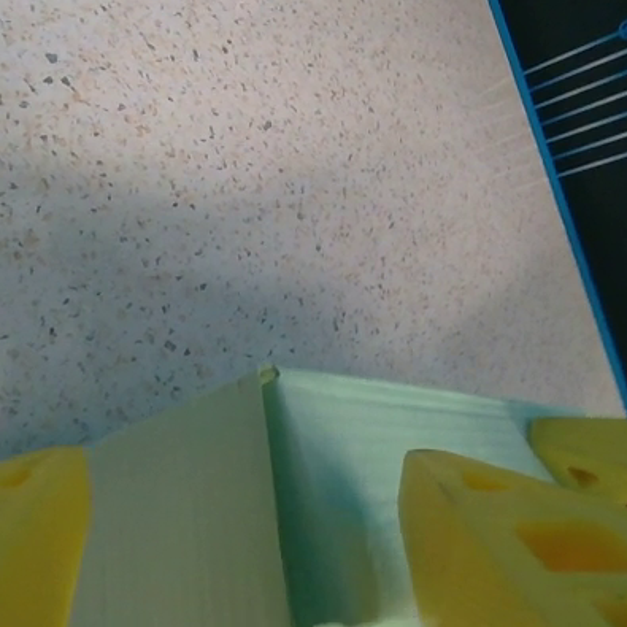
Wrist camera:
Please tell me if, in the camera image, the end effector must shift up or down to be aimed at the box at [188, 508].
A: down B: up
Answer:
A: down
L/R offset to the box at [188, 508] from the tips? In cm, please. Roughly is fine.
Answer:
Left: 1 centimetre
